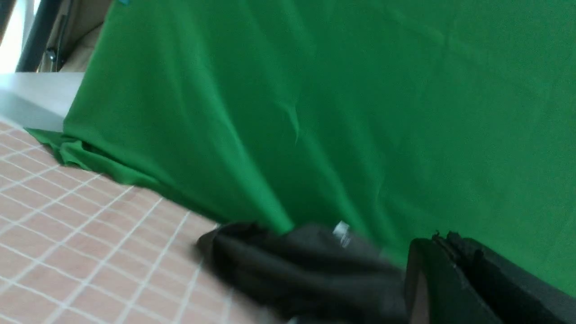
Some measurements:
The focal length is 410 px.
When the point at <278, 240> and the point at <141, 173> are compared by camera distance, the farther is the point at <141, 173>.
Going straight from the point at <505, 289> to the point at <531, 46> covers sixty-seven centimetres.
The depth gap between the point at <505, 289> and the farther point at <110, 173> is fifty-four centimetres.
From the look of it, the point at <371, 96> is sixty-five centimetres from the camera.
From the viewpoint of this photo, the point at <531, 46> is sixty-three centimetres away.
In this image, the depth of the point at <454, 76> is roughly sixty-four centimetres.
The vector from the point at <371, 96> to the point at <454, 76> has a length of thirteen centimetres.
